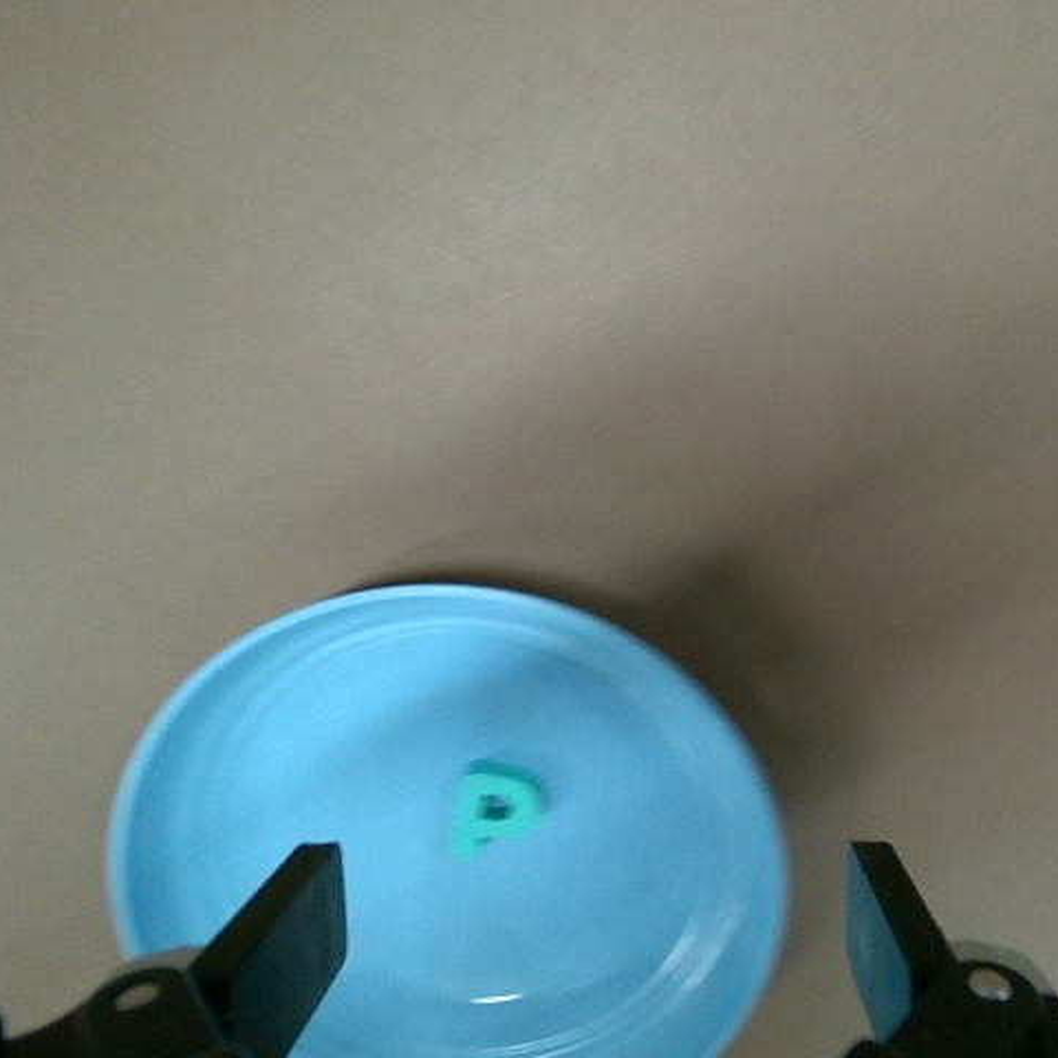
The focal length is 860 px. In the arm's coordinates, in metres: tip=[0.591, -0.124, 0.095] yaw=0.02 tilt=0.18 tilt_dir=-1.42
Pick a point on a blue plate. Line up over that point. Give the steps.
Blue plate: at (668, 728)
Spot straight below the gripper: (609, 674)
Error right in the image: about 0.018 m
Error up in the image: about -0.019 m
Image right, in the arm's axes = (cos(yaw), sin(yaw)) = (cos(0.02), sin(0.02)) = (1.000, 0.020)
Image up, in the arm's axes = (-sin(yaw), cos(yaw)) = (-0.020, 1.000)
Move = error right * image right + error up * image up = 0.018 * (1.000, 0.020) + (-0.019) * (-0.020, 1.000) = (0.018, -0.019) m
Goal = tip + move = (0.591, -0.124) + (0.018, -0.019) = (0.609, -0.143) m
Distance to move = sqrt(0.018^2 + (-0.019)^2) = 0.026 m
Lined up to begin with (within 0.02 m)? 0.026 >= 0.02, so no
